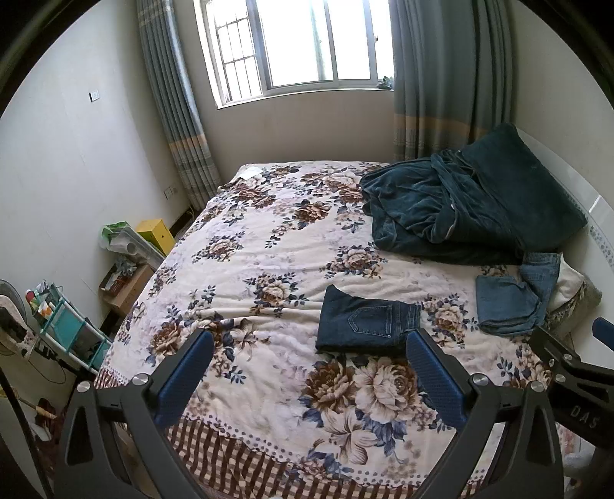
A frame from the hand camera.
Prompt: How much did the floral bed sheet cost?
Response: I can't tell from the photo what the floral bed sheet cost.

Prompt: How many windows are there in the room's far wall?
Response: One window

Prompt: closer one? the dark blue folded pants @ (367, 321) / the bed @ (269, 246)
Response: That would be the dark blue folded pants.

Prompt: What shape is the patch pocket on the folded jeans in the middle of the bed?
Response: Roughly square

Prompt: Which of the spot at pixel (328, 198) and the spot at pixel (119, 262) is at the front, depth-wise?
Response: The spot at pixel (328, 198).

Prompt: Less than 3 m from the camera: is that where the spot at pixel (234, 160) is? (Y/N)
Response: Y

Prompt: Tell me how far into the scene the yellow box @ (155, 234) sits, measured from the camera. Answer in metres.
Response: Estimated at 1.533 m.

